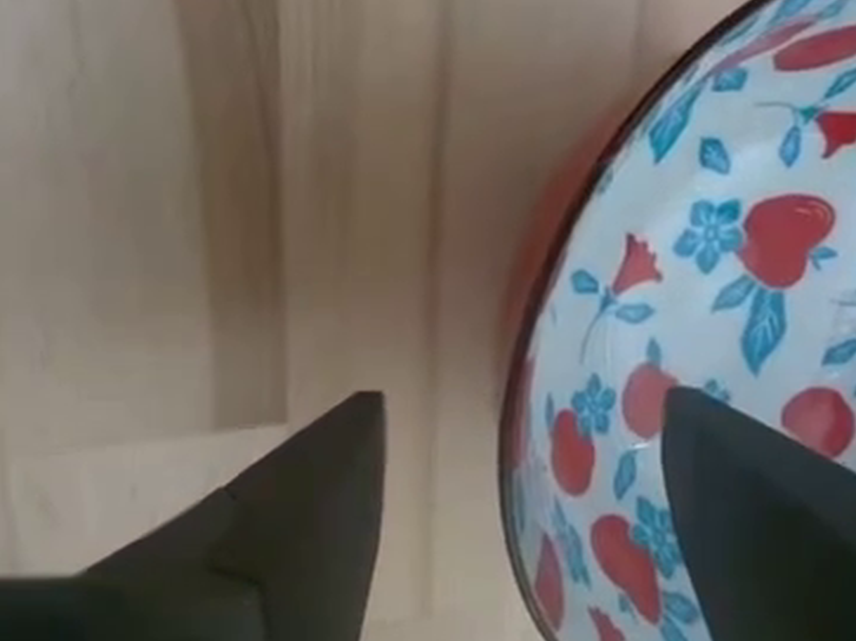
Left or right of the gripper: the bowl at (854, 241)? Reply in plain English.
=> For alignment with the bowl at (854, 241), the direction of travel is right.
